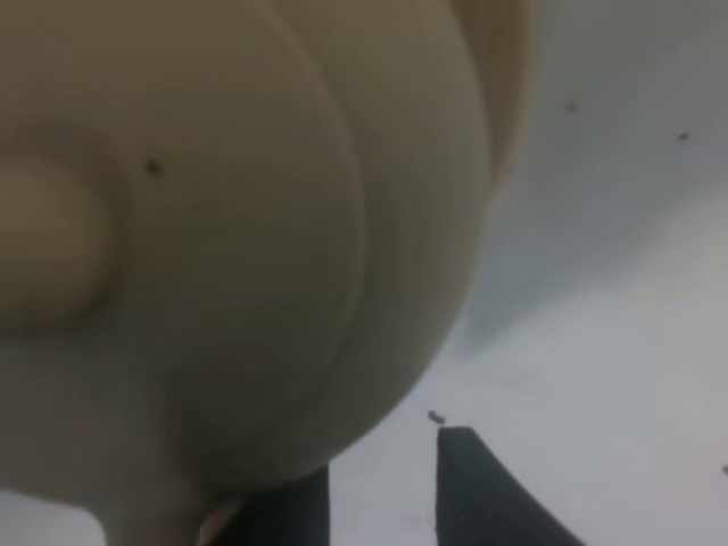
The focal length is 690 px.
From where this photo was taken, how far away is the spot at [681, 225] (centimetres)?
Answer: That's 13.8 centimetres.
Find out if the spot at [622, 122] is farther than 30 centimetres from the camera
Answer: nope
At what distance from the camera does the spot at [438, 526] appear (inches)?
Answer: Roughly 4.8 inches from the viewpoint.
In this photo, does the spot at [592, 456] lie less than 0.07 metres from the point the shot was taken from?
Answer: nope
